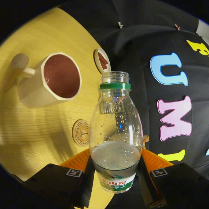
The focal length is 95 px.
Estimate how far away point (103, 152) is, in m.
0.09
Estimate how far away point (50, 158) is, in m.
0.13
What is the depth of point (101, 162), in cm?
8.8
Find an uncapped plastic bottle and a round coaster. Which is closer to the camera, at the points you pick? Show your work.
Uncapped plastic bottle: pixel (115, 124), depth ≈ 8.7 cm
Round coaster: pixel (80, 132), depth ≈ 25.8 cm
Compare the depths: 8.7 < 25.8
Answer: uncapped plastic bottle
